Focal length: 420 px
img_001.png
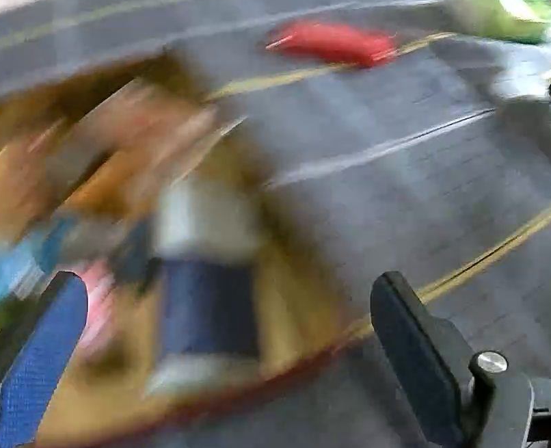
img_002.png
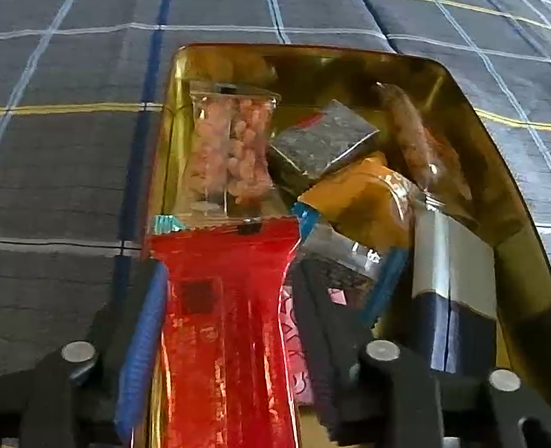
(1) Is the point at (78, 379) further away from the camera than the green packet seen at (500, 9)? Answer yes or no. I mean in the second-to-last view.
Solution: No.
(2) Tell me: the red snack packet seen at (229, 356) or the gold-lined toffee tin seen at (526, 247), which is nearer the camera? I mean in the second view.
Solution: The red snack packet.
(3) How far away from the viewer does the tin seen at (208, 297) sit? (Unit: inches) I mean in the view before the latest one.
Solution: 7.3 inches.
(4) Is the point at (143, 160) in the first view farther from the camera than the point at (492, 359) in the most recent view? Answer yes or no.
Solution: Yes.
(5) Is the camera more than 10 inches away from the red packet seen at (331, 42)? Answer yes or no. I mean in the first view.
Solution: Yes.
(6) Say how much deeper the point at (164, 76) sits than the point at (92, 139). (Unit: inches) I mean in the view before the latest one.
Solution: 1.7 inches.
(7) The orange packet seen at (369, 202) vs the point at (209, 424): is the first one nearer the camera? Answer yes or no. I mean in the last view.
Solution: No.
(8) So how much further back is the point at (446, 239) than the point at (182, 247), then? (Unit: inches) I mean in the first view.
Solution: 1.9 inches.
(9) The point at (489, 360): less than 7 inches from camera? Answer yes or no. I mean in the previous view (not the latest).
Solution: Yes.
